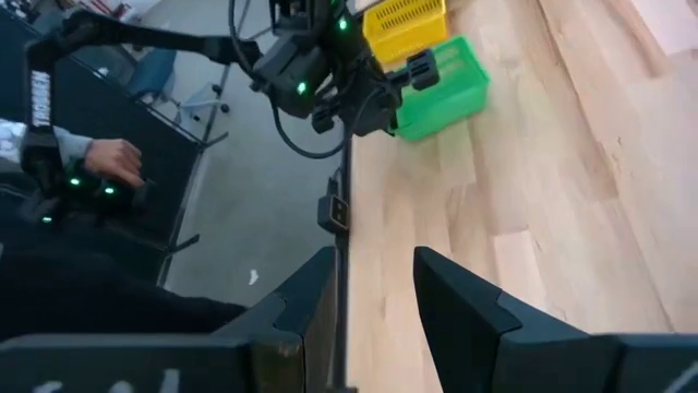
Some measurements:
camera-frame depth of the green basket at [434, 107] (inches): 19.7
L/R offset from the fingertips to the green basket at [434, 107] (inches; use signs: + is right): +4.4
